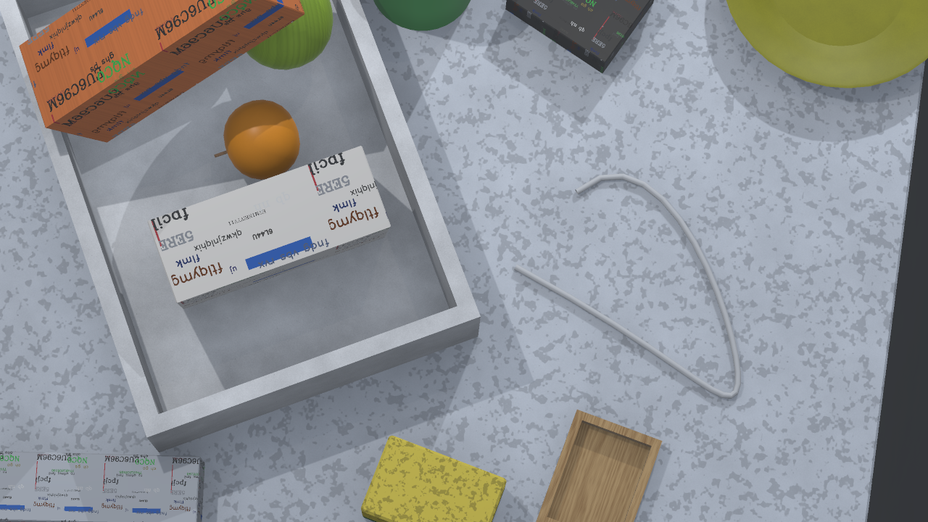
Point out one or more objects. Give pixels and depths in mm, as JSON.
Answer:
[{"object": "box", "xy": [270, 228], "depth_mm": 1576}]

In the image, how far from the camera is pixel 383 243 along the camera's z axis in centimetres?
168.0

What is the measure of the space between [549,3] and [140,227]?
367mm

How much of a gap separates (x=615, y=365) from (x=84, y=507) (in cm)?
41.7

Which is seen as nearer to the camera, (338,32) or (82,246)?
(82,246)

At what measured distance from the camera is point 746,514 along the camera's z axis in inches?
64.53

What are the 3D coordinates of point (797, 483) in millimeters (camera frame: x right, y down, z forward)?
(255, 170, 1645)

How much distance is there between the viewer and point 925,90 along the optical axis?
6.976 ft

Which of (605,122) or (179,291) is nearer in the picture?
(179,291)

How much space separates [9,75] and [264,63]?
0.223 m

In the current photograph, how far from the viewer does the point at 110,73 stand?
1.559 meters

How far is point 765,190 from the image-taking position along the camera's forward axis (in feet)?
5.574

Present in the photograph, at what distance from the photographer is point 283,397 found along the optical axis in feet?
5.295

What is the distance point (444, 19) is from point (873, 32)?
1.133 feet

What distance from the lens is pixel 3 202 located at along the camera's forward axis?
1.685m

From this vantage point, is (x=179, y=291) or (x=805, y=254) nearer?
(x=179, y=291)

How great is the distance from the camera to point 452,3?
1684mm

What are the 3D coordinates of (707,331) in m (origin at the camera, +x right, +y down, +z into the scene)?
(0.189, 0.055, 1.672)
